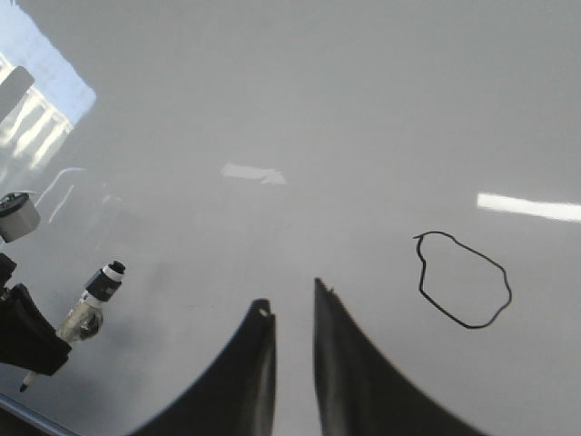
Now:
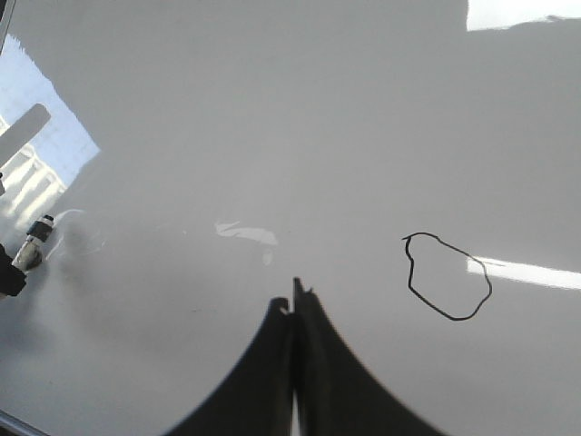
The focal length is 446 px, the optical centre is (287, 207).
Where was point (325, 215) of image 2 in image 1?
[329, 209]
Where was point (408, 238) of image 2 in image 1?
[420, 237]
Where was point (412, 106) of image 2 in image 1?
[427, 85]
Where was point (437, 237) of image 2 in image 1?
[452, 237]
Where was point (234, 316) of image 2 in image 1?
[236, 312]
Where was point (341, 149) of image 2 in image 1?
[346, 134]
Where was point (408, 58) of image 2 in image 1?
[424, 26]
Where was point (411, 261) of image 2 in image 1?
[423, 262]
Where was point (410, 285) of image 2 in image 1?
[421, 289]
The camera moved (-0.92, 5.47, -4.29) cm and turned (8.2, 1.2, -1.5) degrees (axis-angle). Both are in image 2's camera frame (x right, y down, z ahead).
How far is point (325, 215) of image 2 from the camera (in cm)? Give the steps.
Same point in image 1: (329, 209)
Lens distortion: small
Without the rotation = (329, 209) rotated by (-8.2, -1.2, 1.5) degrees = (319, 274)
Parallax in y = 274 − 215 = 59 px
Pixels from centre = 274 − 207 = 67 px
Depth = (focal length × move down − pixels from centre × move ahead) ÷ parallax = (446 × 5.47 − 67 × (-4.29)) ÷ 59 = (2439.62 − (-287.43)) ÷ 59 = 2727.05 ÷ 59 = 46.2 cm
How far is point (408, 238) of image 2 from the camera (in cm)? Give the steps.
Same point in image 1: (420, 237)
Lens distortion: small
Without the rotation = (420, 237) rotated by (-8.2, -1.2, 1.5) degrees = (411, 305)
Parallax in y = 305 − 238 = 67 px
Pixels from centre = 305 − 207 = 98 px
Depth = (focal length × move down − pixels from centre × move ahead) ÷ parallax = (446 × 5.47 − 98 × (-4.29)) ÷ 67 = (2439.62 − (-420.42)) ÷ 67 = 2860.04 ÷ 67 = 42.7 cm
